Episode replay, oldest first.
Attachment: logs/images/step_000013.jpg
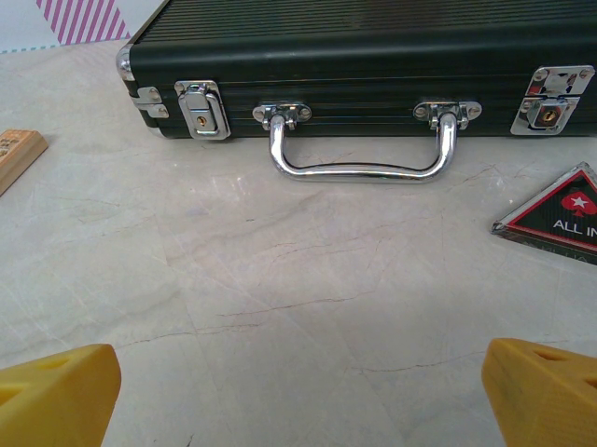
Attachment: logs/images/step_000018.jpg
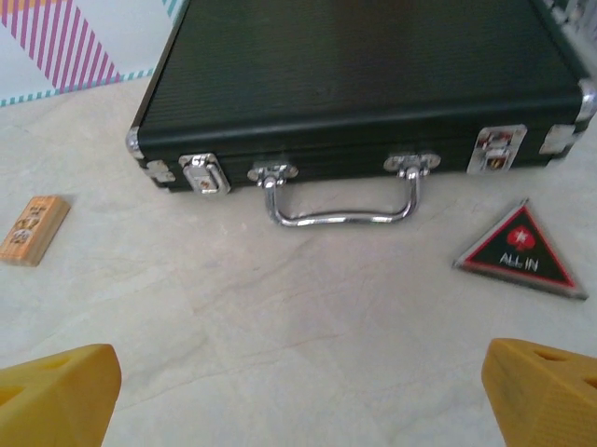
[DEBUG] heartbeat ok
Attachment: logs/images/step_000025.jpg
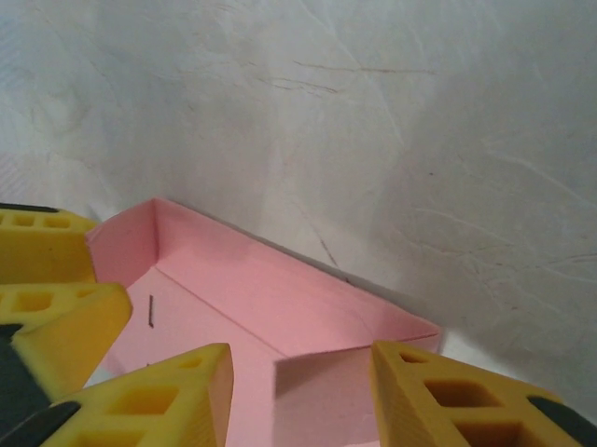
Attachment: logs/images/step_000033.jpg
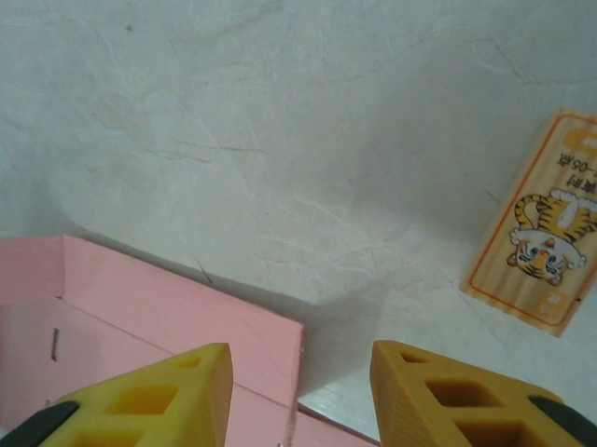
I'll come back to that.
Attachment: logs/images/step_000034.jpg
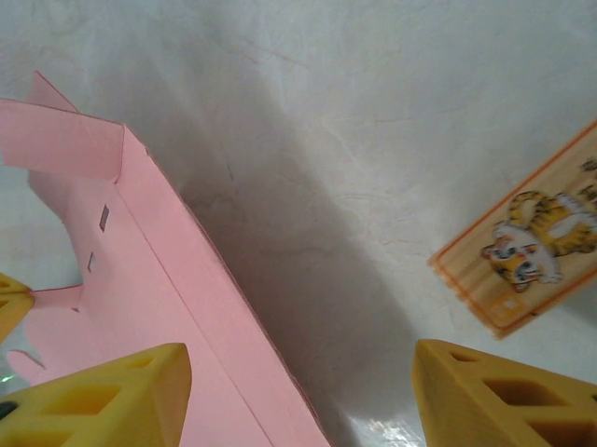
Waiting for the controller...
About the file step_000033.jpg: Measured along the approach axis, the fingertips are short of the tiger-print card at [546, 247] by 0.9 inches.
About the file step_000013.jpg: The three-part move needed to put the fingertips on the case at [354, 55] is 1.2 inches to the right, 2.7 inches up and 5.6 inches forward.
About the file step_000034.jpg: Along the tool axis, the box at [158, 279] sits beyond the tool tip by 2.8 inches.
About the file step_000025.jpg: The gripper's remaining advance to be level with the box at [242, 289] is 2.1 inches.
